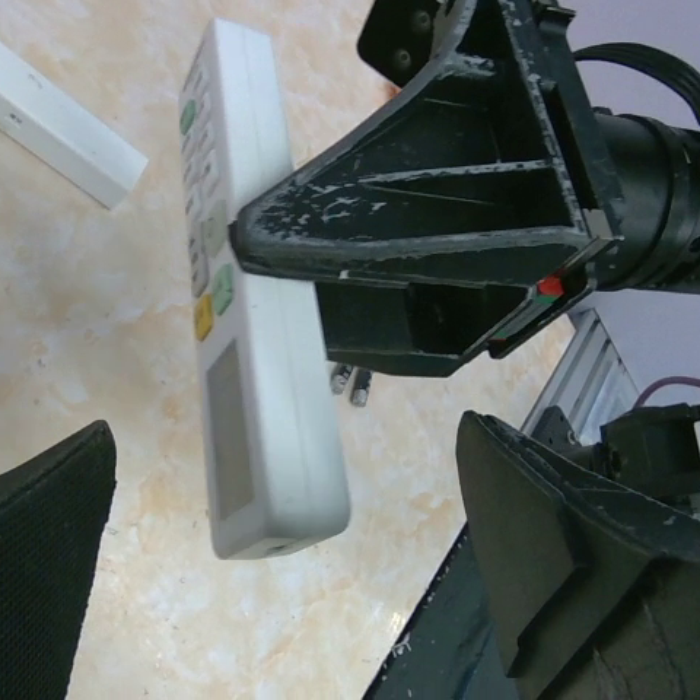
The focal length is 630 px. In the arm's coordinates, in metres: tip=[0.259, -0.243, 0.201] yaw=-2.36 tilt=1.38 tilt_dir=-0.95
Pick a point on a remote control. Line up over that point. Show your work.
Remote control: pixel (277, 487)
Where the gripper would land: (294, 431)
Gap right in the picture ≈ -0.013 m
Gap up in the picture ≈ -0.018 m
Picture right, in the arm's axes = (cos(yaw), sin(yaw)) = (cos(-2.36), sin(-2.36)) = (-0.710, -0.704)
Picture up, in the arm's axes = (-sin(yaw), cos(yaw)) = (0.704, -0.710)
Move = gap right × picture right + gap up × picture up = -0.013 × (-0.710, -0.704) + (-0.018) × (0.704, -0.710) = (-0.003, 0.022) m
Target = tip + move = (0.259, -0.243) + (-0.003, 0.022) = (0.256, -0.221) m
Length of the move = √((-0.003)² + 0.022²) = 0.022 m
Lined up before moving (within 0.02 m)? 0.022 ≥ 0.02, so no
